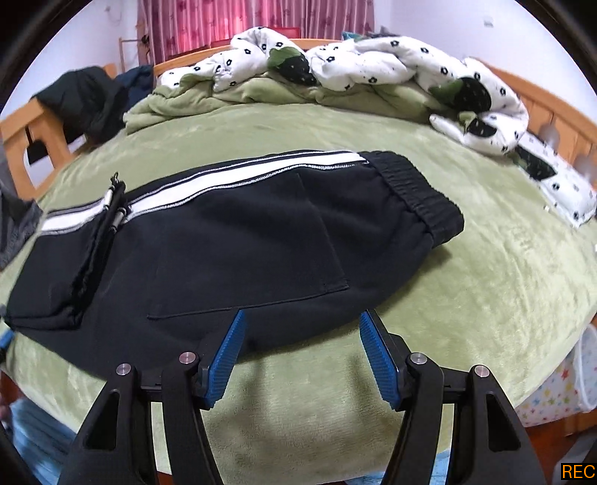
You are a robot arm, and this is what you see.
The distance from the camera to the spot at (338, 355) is 16.1 cm.
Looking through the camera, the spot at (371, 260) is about 18.9 cm away.
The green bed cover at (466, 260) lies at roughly 21.2 cm from the camera.
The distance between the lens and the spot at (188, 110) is 62.0 cm.
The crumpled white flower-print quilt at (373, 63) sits 45.4 cm from the camera.
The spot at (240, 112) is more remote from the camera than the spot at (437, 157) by 18.9 cm.
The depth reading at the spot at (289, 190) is 23.3 cm.
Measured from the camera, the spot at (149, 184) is 27.6 cm away.
